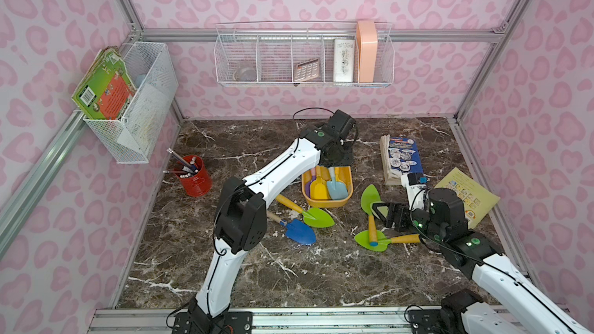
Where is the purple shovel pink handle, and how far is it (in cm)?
(308, 185), 100.6 cm
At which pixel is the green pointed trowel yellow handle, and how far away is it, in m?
(313, 216), 0.946 m
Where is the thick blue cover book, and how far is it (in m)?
(401, 156), 1.072 m
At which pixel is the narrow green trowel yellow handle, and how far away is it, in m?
(371, 195), 0.987 m
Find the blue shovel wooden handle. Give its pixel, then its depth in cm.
(298, 230), 91.8 cm
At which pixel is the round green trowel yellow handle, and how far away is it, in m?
(363, 237), 0.894 m
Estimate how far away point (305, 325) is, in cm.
76.5
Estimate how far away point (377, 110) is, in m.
1.263
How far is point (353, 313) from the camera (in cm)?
78.2
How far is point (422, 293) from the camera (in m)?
0.805
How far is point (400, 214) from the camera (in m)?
0.702
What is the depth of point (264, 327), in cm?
76.5
